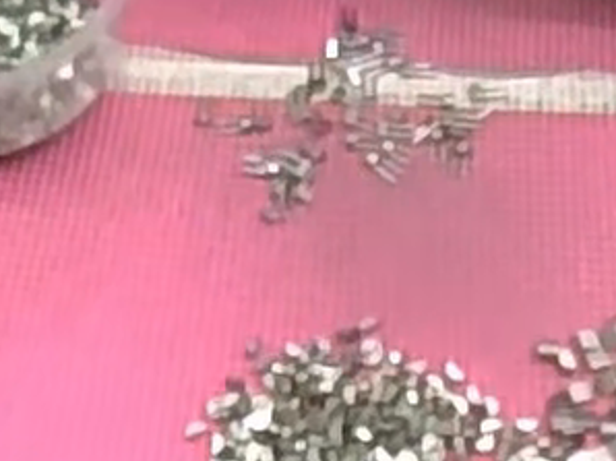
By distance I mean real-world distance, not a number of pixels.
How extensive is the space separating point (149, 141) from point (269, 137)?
0.04 metres

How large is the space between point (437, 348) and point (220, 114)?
0.11 m

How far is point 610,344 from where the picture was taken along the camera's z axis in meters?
0.44

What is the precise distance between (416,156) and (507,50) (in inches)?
2.18

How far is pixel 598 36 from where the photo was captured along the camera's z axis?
19.88 inches

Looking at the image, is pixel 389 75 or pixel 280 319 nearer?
pixel 280 319

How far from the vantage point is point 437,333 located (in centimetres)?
44.6

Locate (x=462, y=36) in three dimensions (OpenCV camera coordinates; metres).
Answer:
(0.053, -0.067, 0.510)

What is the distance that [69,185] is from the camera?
48.3cm

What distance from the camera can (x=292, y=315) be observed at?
0.45 metres

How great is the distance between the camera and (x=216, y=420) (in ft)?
1.42

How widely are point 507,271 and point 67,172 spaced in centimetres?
14.4

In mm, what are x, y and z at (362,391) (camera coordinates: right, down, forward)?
(16, 46, 431)

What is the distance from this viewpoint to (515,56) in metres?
0.50

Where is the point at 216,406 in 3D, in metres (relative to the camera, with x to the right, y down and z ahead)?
(-0.026, 0.050, 0.434)

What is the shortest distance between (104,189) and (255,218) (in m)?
0.05

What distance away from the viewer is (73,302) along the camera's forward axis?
460 millimetres

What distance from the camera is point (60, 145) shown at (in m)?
0.49

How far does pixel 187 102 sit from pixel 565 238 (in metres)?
0.13
